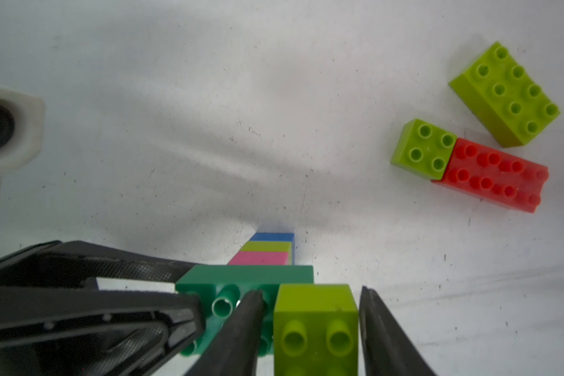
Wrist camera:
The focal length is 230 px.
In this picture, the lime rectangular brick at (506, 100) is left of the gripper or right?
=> right
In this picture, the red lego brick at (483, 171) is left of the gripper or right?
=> right
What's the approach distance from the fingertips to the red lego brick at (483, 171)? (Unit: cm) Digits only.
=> 7.9
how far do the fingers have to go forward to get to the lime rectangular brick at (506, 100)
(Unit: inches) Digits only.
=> 4.0
